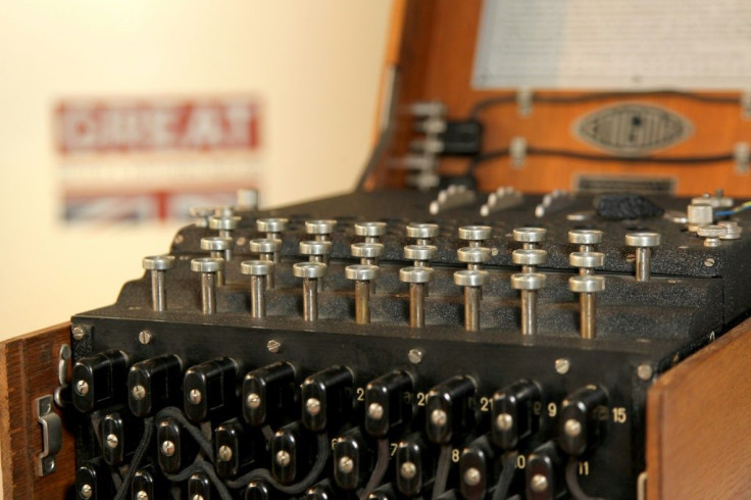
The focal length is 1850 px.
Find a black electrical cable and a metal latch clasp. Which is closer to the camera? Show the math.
Black electrical cable: at (600, 97), depth ≈ 120.7 cm
Metal latch clasp: at (48, 435), depth ≈ 85.1 cm
Compare the depths: 85.1 < 120.7
Closer: metal latch clasp
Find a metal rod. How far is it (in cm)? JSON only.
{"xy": [471, 308], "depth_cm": 78.9}
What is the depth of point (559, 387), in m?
0.75
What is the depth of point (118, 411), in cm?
83.2
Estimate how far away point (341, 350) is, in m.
0.79
